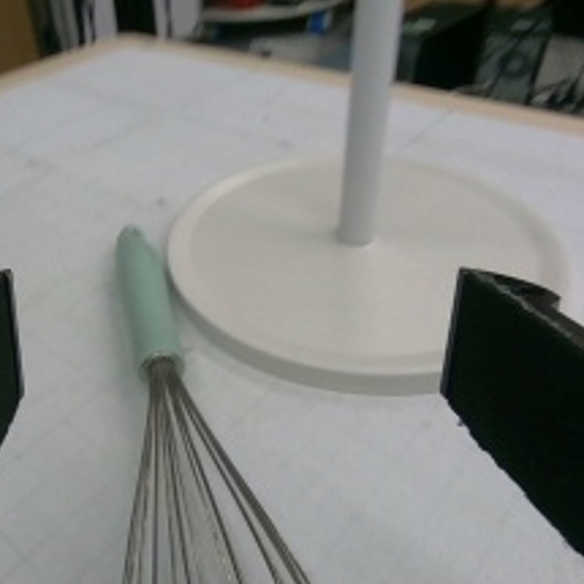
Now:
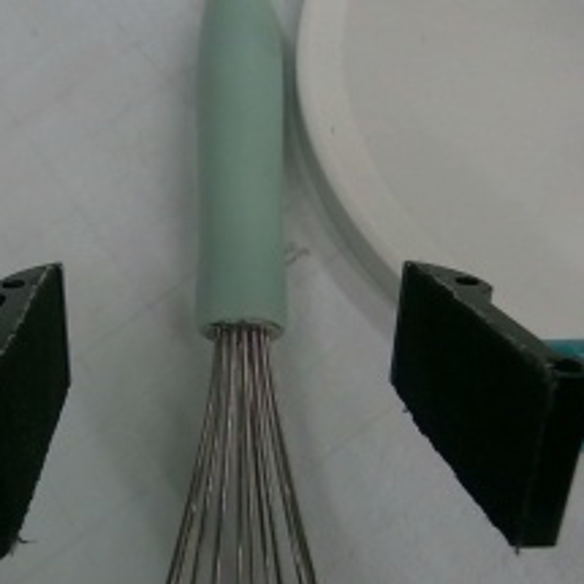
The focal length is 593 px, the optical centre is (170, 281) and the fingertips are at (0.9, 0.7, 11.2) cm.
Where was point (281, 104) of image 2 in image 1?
[163, 280]
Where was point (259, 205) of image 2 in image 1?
[159, 313]
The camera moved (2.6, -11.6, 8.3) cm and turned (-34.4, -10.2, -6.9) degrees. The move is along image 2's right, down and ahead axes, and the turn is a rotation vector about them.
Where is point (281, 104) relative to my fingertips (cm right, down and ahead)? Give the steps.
Match in image 1: (163, 280)
Lens distortion: small
With the camera's turn undone = (163, 280) rotated by (34.4, 10.2, 6.9) degrees = (309, -124)
Parallax in y = -124 − 104 = -228 px
Pixels from centre = -124 − 281 = -405 px
Depth = (focal length × move down − pixels from centre × move ahead) / parallax = (593 × (-11.6) − (-405) × 8.3) / (-228) = (-6878.8 − (-3361.5)) / (-228) = -3517.3 / (-228) = 15.4 cm
Right of the camera = (x − centre x) × depth / focal length = (281 − 170) × 15.4 / 593 = 2.9 cm
Down from the camera = (y − centre y) × depth / focal length = (104 − 281) × 15.4 / 593 = -4.6 cm
From the fingertips = (right, down, depth) − fingertips = (2.9, -4.6, 15.4) − (0.9, 0.7, 11.2) = (2.0, -5.3, 4.2) cm
If I closed now, would that point be between the fingertips? no
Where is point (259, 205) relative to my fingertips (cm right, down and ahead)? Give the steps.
Match in image 1: (159, 313)
Lens distortion: small
With the camera's turn undone = (159, 313) rotated by (34.4, 10.2, 6.9) degrees = (296, -77)
Parallax in y = -77 − 205 = -282 px
Pixels from centre = -77 − 281 = -358 px
Depth = (focal length × move down − pixels from centre × move ahead) / parallax = (593 × (-11.6) − (-358) × 8.3) / (-282) = (-6878.8 − (-2971.4)) / (-282) = -3907.4 / (-282) = 13.9 cm
Right of the camera = (x − centre x) × depth / focal length = (259 − 170) × 13.9 / 593 = 2.1 cm
Down from the camera = (y − centre y) × depth / focal length = (205 − 281) × 13.9 / 593 = -1.8 cm
From the fingertips = (right, down, depth) − fingertips = (2.1, -1.8, 13.9) − (0.9, 0.7, 11.2) = (1.2, -2.5, 2.7) cm
If I closed now, would that point be between the fingertips? no
